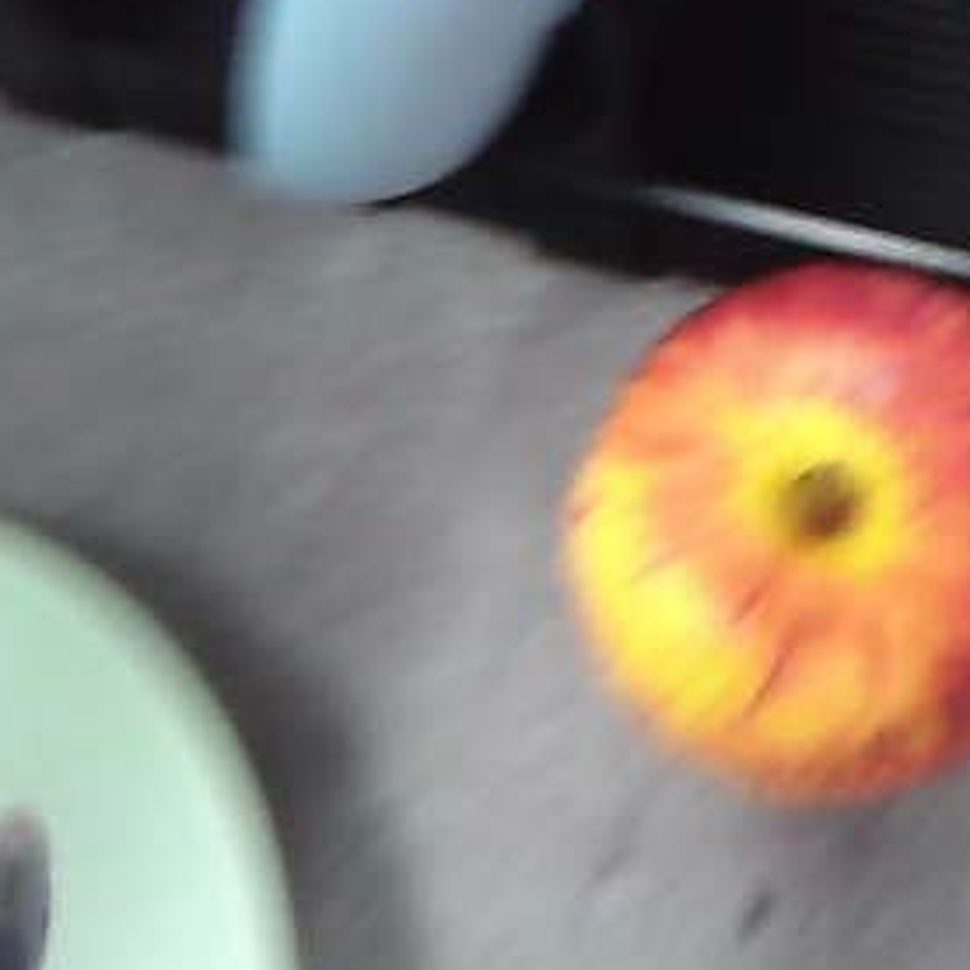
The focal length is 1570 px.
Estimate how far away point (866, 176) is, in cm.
28.0
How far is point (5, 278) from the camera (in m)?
0.32
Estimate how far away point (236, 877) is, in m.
0.25
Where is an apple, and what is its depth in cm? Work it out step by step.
Location: (821, 537)
Edges: (714, 763), (952, 287)
Apparent span = sqrt((952 - 714)^2 + (763 - 287)^2) = 532 px
True span: about 7.0 cm
Depth = focal length * true span / apparent span = 1570 * 7.0 / 532 = 20.7 cm
